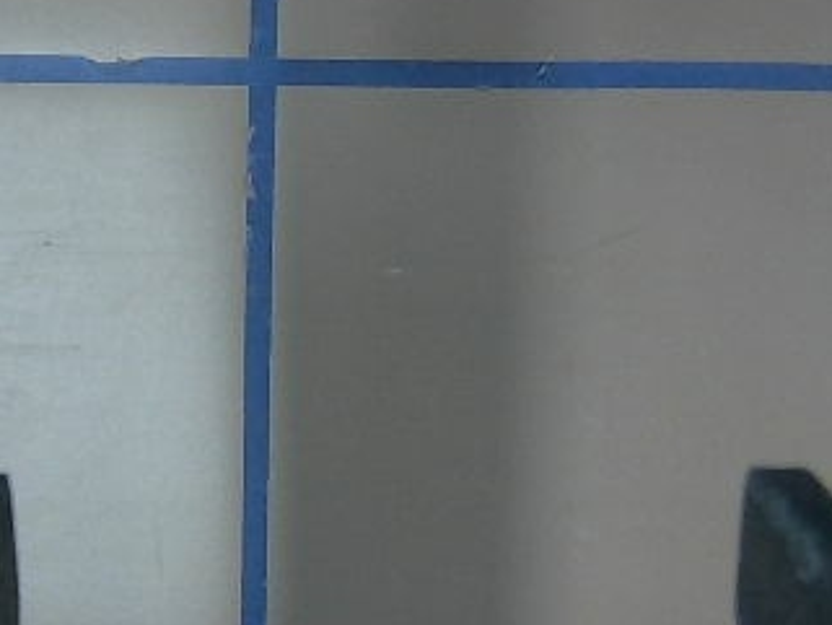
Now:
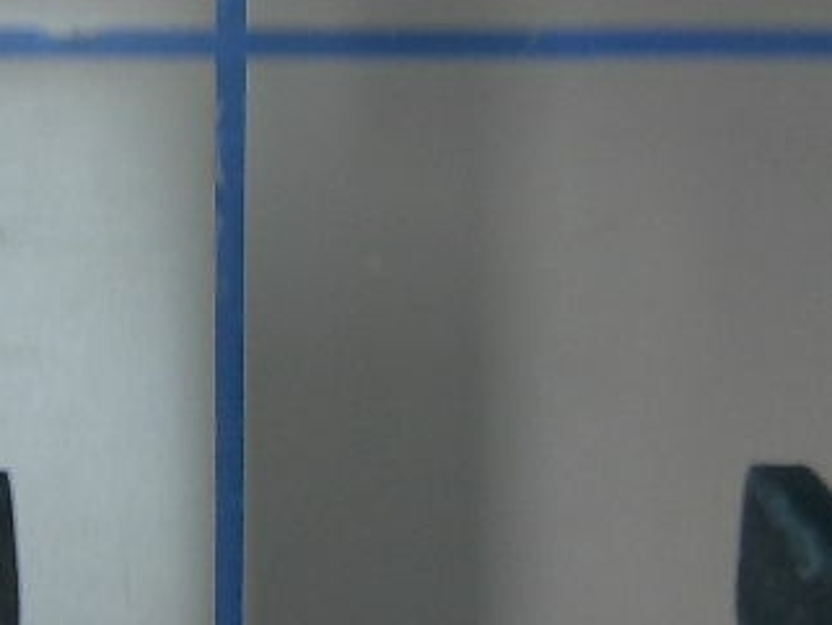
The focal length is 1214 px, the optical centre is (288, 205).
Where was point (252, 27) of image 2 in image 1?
[283, 57]
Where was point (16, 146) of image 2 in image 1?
[63, 163]
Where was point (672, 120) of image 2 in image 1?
[672, 146]
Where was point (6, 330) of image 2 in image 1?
[52, 331]
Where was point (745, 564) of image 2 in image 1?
on the gripper
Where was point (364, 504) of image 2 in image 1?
[379, 492]
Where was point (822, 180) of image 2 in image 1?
[810, 202]
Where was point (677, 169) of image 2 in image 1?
[675, 191]
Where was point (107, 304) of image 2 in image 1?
[145, 308]
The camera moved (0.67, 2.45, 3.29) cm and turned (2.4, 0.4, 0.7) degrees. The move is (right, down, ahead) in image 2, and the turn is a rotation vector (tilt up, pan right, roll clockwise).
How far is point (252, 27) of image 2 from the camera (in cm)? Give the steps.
Match in image 1: (283, 57)
Lens distortion: small
Without the rotation = (283, 57) rotated by (-2.4, -0.4, -0.7) degrees = (273, 108)
Parallax in y = 108 - 27 = 81 px
Pixels from centre = 108 - 205 = -97 px
Depth = (focal length × move down - pixels from centre × move ahead) / parallax = (1214 × 2.45 - (-97) × 3.29) / 81 = (2974.3 - (-319.13)) / 81 = 3293.43 / 81 = 40.7 cm
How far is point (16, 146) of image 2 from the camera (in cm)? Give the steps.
Match in image 1: (63, 163)
Lens distortion: small
Without the rotation = (63, 163) rotated by (-2.4, -0.4, -0.7) degrees = (54, 217)
Parallax in y = 217 - 146 = 71 px
Pixels from centre = 217 - 205 = 12 px
Depth = (focal length × move down - pixels from centre × move ahead) / parallax = (1214 × 2.45 - 12 × 3.29) / 71 = (2974.3 - 39.48) / 71 = 2934.82 / 71 = 41.3 cm
